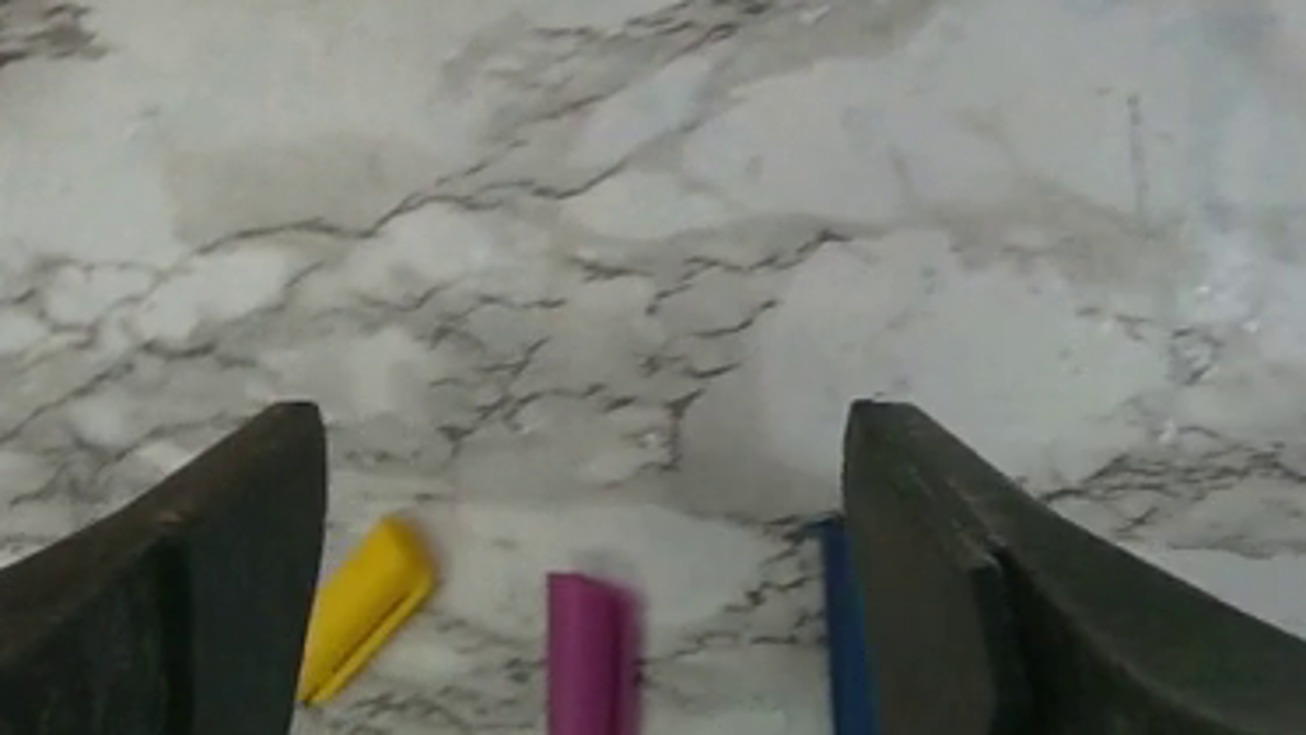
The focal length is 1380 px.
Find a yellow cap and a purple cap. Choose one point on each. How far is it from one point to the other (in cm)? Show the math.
Yellow cap: pixel (386, 575), depth ≈ 24.1 cm
Purple cap: pixel (589, 610), depth ≈ 23.3 cm
Gap across the image ≈ 3.6 cm
Depth gap = 24.1 - 23.3 = 0.8 cm
Total distance = √(gap across the image² + depth gap²) = √(3.6² + 0.8²) = 3.7 cm
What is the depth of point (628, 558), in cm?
24.2
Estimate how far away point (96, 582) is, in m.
0.092
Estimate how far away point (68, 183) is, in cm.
27.3
